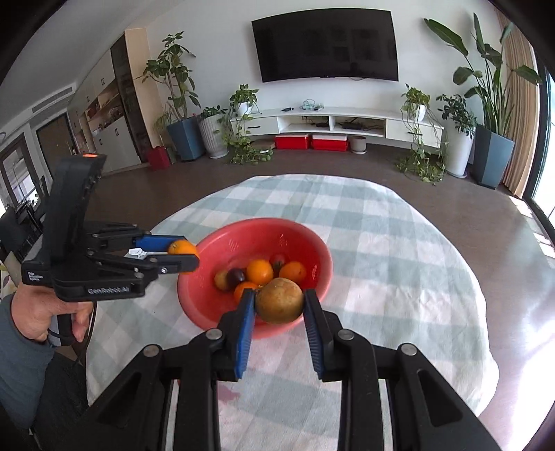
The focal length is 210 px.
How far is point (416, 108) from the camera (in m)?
1.188
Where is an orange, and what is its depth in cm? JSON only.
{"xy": [259, 270], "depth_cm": 28.3}
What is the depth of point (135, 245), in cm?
19.7
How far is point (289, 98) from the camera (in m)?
1.855
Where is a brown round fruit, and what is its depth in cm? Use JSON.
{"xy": [278, 303], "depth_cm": 10.8}
